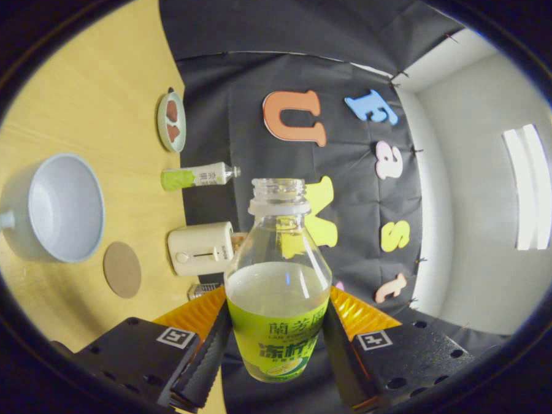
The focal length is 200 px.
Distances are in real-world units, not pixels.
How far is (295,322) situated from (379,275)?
1.09 m

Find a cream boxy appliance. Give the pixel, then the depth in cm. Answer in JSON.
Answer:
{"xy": [200, 248], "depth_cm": 46.7}

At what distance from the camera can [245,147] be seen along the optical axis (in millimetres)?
716

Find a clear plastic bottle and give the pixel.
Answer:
(278, 276)

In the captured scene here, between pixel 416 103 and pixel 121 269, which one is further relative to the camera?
pixel 416 103

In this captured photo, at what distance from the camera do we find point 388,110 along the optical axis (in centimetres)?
93.0

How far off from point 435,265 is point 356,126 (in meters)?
1.45

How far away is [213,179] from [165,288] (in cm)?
35.1

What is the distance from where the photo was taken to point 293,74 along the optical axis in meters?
0.74

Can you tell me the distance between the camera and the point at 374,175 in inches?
35.71

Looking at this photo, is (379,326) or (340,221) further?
(340,221)

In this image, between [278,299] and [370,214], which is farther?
[370,214]

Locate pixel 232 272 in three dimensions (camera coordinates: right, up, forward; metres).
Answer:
(-0.026, -0.044, 0.110)

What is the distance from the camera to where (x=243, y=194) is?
2.387 feet

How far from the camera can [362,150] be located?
0.88 m

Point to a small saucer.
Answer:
[171, 122]

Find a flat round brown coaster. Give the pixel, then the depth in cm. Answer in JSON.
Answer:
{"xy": [122, 269], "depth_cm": 25.3}

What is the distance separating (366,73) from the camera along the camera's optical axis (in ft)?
2.89

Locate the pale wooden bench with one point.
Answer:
(91, 92)

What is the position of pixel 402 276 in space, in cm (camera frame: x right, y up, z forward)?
(79.8, -50.8, 99.4)

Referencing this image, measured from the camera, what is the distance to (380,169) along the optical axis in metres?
0.92

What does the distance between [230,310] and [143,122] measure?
504 mm
